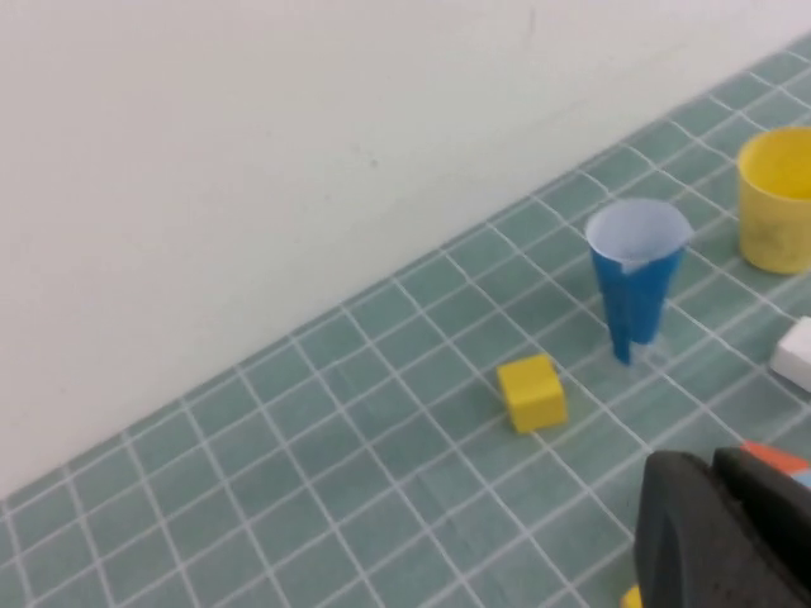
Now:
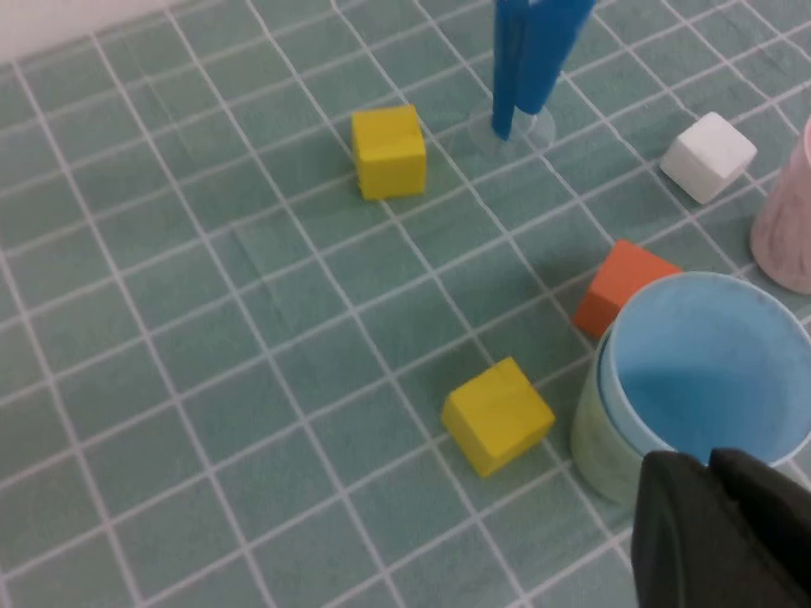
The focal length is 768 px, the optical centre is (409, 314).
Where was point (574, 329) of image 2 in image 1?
hidden
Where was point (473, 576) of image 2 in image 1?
out of view
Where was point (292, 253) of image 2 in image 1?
[467, 488]
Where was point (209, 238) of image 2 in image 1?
[400, 485]
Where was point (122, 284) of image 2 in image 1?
[339, 533]
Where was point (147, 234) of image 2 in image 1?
[352, 489]
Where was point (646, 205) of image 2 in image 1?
[767, 403]
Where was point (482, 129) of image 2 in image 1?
[607, 359]
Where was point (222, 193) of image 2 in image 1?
[404, 445]
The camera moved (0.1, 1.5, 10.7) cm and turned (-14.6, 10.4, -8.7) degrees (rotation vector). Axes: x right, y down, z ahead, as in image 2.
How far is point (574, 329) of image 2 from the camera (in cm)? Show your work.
Match in image 1: hidden, so can't triangulate
Estimated depth ≈ 42.5 cm
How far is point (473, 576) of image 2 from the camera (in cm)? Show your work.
Match in image 1: out of view, so can't triangulate
Estimated depth ≈ 35.8 cm
